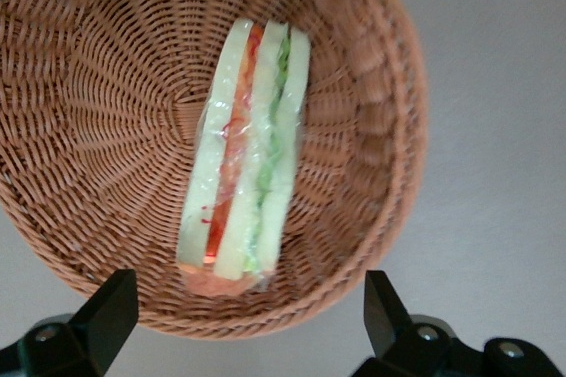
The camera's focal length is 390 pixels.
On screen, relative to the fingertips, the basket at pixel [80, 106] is higher.
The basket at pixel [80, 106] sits 11.4 in from the camera.
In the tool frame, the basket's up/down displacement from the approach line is 2.5 in up.
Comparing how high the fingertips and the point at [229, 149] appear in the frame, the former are lower.
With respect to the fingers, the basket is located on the left.
